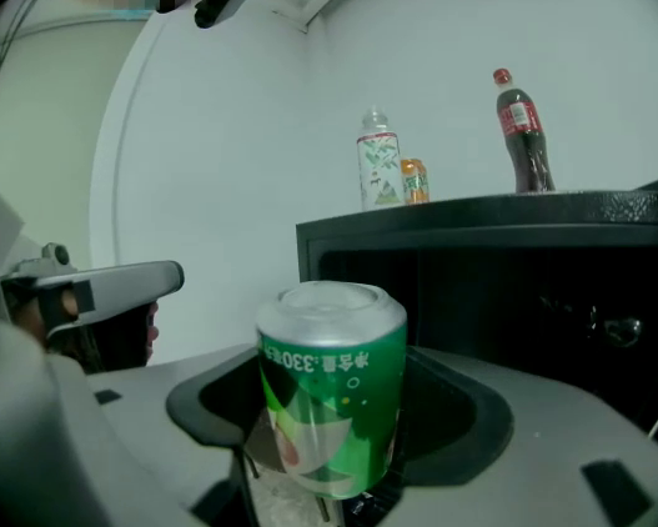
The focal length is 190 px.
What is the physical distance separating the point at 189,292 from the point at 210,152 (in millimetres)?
562

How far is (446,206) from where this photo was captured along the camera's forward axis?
11.1 centimetres

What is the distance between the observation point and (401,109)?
0.607 meters

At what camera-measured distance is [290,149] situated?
2.802 feet

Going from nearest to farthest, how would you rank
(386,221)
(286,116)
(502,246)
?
(502,246) → (386,221) → (286,116)

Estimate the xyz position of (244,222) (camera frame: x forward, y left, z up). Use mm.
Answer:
(748, 357, 168)

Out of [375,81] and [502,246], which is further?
[375,81]

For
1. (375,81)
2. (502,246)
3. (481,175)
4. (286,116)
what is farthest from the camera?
(286,116)

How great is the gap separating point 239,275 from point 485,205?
2.655 ft

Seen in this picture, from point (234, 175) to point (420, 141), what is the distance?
29.88 inches

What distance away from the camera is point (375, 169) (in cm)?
23.1

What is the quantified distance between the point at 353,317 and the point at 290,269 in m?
0.855

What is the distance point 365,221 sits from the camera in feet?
0.516

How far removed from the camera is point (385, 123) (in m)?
0.233

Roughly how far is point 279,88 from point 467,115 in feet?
3.066

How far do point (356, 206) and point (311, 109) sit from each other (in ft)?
2.254

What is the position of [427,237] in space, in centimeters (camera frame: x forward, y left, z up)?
(12.3, -7.0, 1.8)

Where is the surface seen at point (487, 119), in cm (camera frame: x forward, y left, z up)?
(40.2, -51.6, 47.1)

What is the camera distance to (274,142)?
80.0 cm

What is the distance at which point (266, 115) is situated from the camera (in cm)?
76.0

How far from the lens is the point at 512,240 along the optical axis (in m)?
0.086

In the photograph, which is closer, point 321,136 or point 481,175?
point 481,175

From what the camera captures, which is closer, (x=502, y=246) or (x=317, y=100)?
(x=502, y=246)
